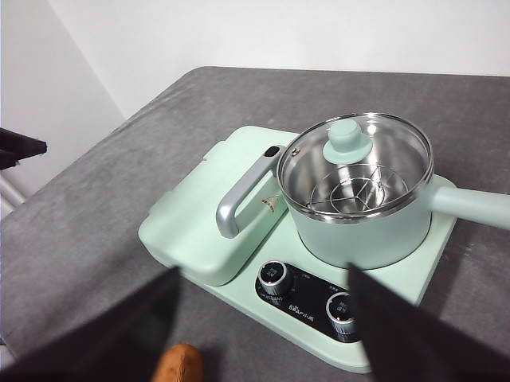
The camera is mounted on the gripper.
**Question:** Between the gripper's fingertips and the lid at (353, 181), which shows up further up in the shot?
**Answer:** the lid at (353, 181)

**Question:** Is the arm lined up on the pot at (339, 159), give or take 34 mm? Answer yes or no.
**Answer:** no

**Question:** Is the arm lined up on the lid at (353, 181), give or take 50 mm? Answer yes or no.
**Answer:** no

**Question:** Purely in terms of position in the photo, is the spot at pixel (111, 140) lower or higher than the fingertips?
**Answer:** higher

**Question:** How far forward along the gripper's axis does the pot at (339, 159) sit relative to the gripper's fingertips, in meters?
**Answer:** about 0.23 m

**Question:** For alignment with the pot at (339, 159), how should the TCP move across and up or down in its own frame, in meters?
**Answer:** 0.07 m right; 0.03 m down

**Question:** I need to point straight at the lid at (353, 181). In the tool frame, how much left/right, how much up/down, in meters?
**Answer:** 0.10 m right; 0.06 m down

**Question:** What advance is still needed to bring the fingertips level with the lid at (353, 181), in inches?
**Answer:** about 11 in

